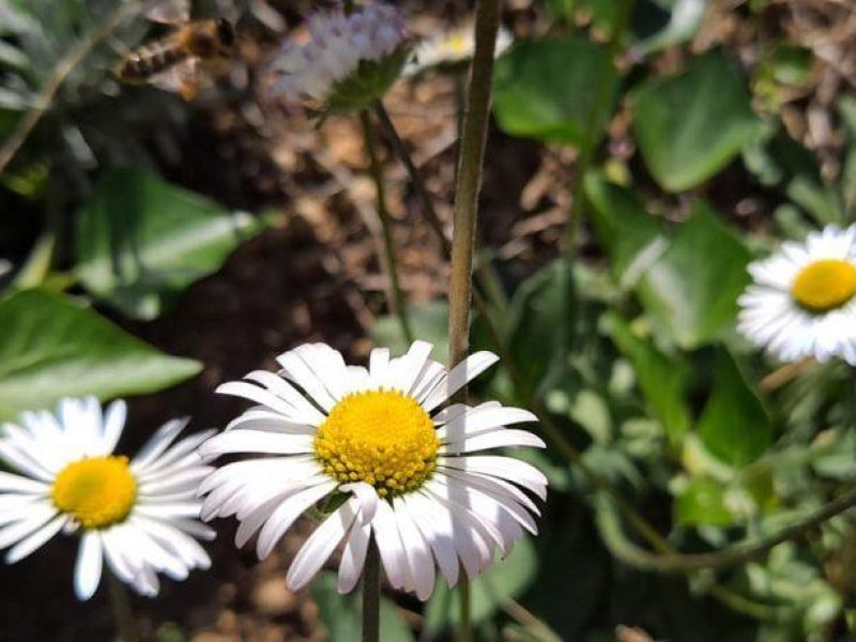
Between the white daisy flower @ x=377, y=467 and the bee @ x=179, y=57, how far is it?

About 78 millimeters.

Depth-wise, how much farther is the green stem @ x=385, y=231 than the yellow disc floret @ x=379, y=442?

About 49 millimeters.

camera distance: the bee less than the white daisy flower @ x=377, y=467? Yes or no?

No.

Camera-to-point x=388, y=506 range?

About 173 millimeters.

